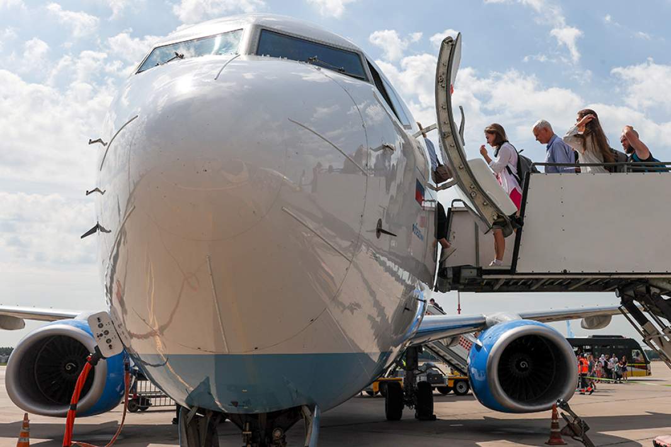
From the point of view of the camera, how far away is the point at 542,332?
8281mm

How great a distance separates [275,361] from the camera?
3717 millimetres

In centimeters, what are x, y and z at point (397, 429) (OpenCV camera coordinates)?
(95, 316, 1003)

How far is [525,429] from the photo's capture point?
10047mm

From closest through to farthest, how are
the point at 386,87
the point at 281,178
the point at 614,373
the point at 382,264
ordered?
1. the point at 281,178
2. the point at 382,264
3. the point at 386,87
4. the point at 614,373

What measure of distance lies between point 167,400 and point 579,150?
50.3 ft

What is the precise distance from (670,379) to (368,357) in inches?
1419

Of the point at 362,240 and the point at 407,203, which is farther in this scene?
the point at 407,203

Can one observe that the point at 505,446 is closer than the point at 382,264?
No

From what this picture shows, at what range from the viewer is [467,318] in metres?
9.57

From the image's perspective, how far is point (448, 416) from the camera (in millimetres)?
12484

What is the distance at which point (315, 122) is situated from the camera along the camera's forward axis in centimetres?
362

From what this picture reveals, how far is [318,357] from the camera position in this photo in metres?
3.89

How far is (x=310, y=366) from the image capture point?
3.90 m

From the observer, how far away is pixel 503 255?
588 cm

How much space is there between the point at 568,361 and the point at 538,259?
2.74m

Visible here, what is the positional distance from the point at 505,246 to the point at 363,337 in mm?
2293

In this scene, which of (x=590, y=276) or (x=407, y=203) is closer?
(x=407, y=203)

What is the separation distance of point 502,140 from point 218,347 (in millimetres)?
4001

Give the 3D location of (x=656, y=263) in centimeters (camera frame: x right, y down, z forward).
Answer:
(290, 36, 592)

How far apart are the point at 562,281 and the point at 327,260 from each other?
167 inches

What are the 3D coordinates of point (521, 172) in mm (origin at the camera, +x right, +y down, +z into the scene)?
(1828, -503, 6422)

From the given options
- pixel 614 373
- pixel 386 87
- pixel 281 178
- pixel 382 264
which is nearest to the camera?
pixel 281 178
